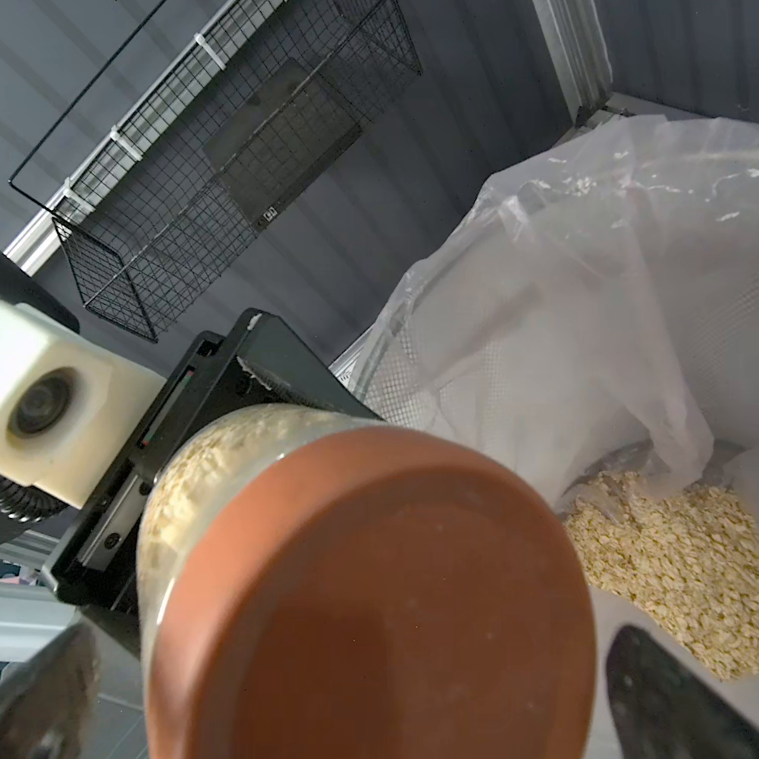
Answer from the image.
Question: From the camera, how far is the terracotta lid at <377, 655>? Measure in mm. A rough figure will do. Number only.
Answer: 72

Question: sideways + vertical offset from gripper axis to the terracotta lid at <377, 655>
Measure in mm. A rough figure will do. Number only. Count right and up as positive.
Answer: [2, 21]

